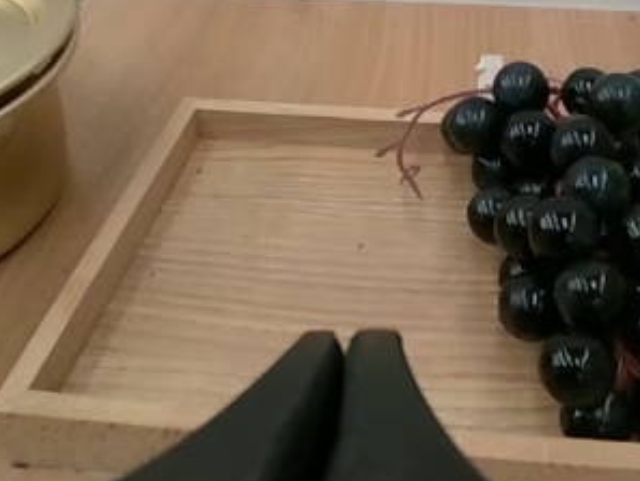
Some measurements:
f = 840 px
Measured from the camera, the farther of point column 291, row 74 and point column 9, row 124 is point column 291, row 74.
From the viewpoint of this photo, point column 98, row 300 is 29.1 cm away.
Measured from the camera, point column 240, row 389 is 26.7 cm away.
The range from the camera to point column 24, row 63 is 29.1 cm.
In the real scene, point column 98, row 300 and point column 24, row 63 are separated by 8.3 cm, point to point.
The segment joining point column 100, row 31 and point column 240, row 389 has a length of 27.3 cm.
